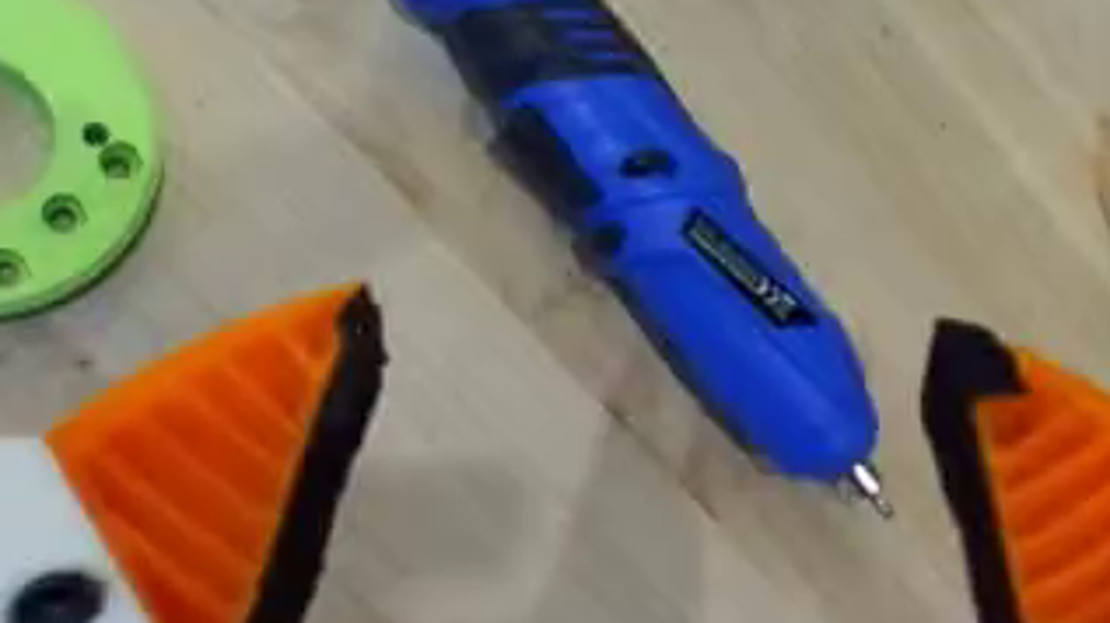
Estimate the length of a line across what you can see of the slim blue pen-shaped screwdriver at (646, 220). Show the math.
Actual span ≈ 5.3 cm
Opposite edges: (588, 267), (727, 155)
Apparent span = √((727 − 588)² + (267 − 155)²) = 179 px
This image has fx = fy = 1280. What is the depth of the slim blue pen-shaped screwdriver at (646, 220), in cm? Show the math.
Distance from the camera = focal length × actual span ÷ apparent span = 1280 × 5.3 ÷ 179 = 37.9 cm
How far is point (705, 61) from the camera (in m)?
0.427
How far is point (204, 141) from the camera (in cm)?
35.1
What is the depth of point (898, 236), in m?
0.453
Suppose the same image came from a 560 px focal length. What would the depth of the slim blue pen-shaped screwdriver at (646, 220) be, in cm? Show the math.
Distance from the camera = focal length × actual span ÷ apparent span = 560 × 5.3 ÷ 179 = 16.6 cm
